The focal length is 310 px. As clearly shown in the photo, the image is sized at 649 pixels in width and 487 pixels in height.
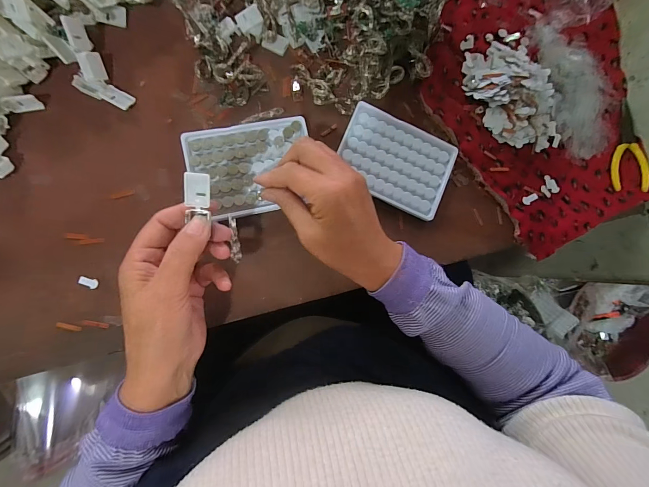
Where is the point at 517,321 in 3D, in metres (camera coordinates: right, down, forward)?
(0.189, 0.077, 0.305)

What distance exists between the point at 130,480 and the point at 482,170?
45.9 cm

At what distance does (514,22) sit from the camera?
39.8 cm

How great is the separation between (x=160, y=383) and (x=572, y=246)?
0.651m

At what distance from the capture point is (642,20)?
0.377 m

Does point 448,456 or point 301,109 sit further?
point 301,109

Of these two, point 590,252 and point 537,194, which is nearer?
point 537,194

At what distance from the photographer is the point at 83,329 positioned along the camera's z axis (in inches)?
12.36

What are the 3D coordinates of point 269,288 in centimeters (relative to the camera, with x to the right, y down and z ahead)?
(-6.0, 4.8, 33.7)

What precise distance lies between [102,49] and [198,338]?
323 millimetres

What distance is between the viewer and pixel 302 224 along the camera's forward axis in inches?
10.64

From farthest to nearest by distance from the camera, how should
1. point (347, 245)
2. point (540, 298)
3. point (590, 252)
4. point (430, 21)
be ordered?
1. point (540, 298)
2. point (590, 252)
3. point (430, 21)
4. point (347, 245)

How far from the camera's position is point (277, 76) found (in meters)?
0.356

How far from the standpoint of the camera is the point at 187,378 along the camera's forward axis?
0.265 m

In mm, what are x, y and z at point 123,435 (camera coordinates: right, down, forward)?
(-152, 145, 236)

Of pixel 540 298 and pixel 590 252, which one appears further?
pixel 540 298

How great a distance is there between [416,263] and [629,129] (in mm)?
373

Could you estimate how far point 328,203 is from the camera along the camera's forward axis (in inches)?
9.71

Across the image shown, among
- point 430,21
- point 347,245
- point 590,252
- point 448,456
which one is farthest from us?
point 590,252

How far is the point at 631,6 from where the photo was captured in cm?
38.2

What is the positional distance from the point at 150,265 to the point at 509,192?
395 millimetres

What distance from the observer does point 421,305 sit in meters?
0.276

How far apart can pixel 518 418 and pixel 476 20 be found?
1.474 ft
